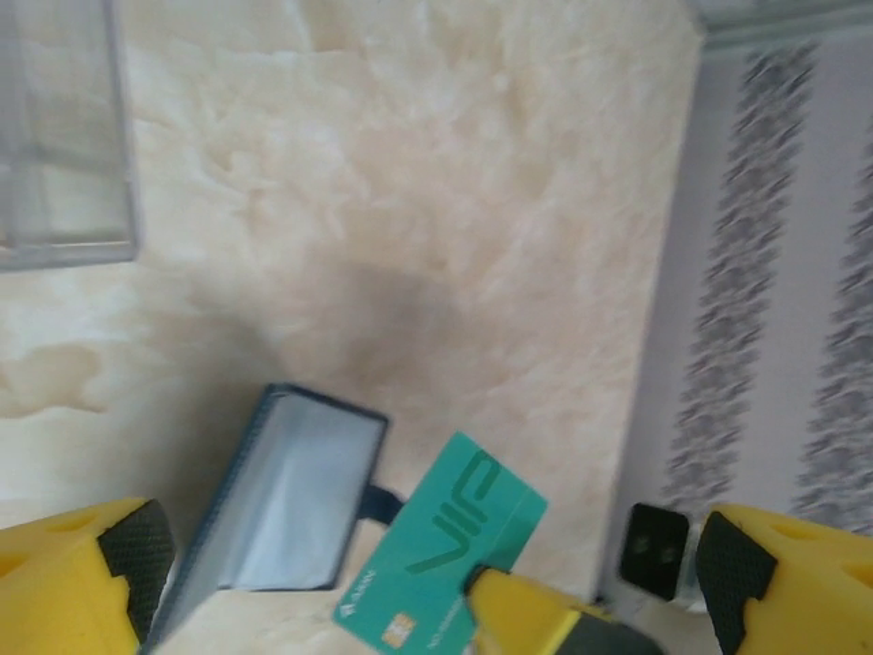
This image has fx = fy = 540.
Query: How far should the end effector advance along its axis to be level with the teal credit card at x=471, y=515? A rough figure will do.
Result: Roughly 9 cm.
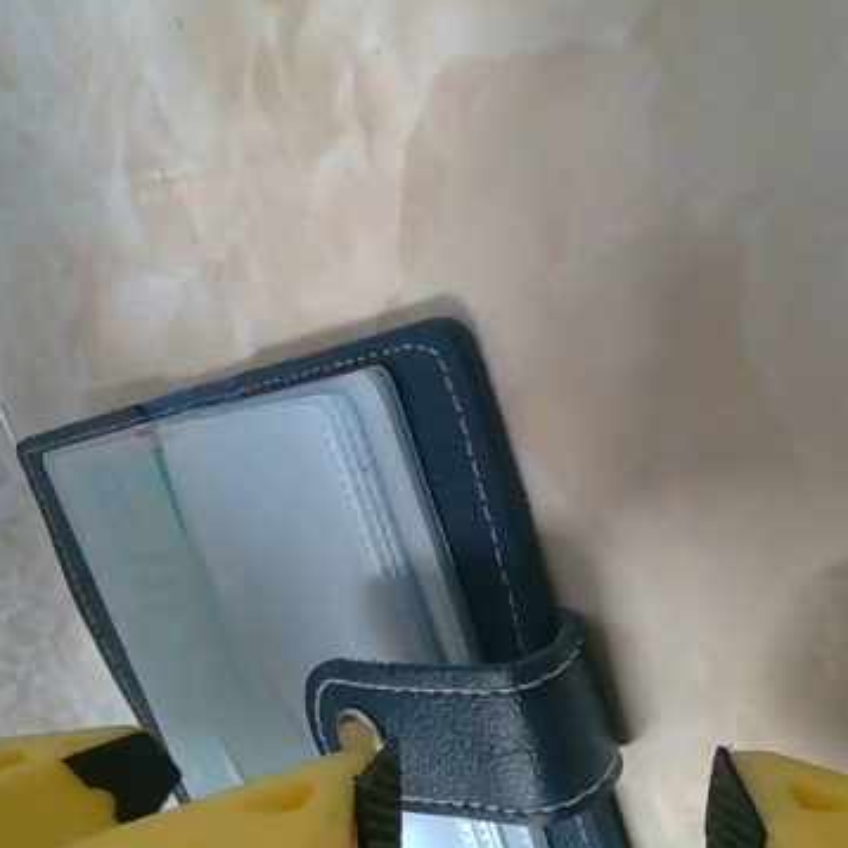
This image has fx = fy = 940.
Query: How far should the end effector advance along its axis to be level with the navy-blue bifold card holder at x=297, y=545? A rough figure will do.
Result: Roughly 6 cm.
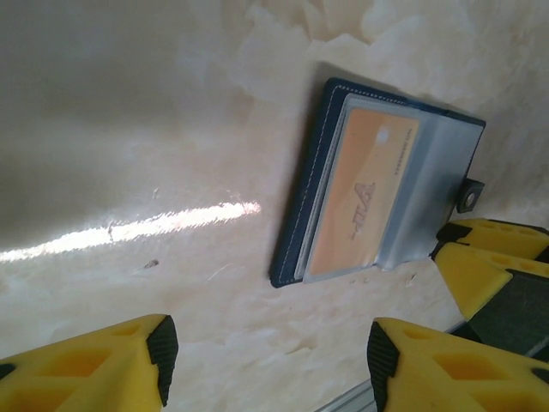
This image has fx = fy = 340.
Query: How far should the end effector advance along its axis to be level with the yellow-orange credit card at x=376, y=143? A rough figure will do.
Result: Roughly 9 cm.
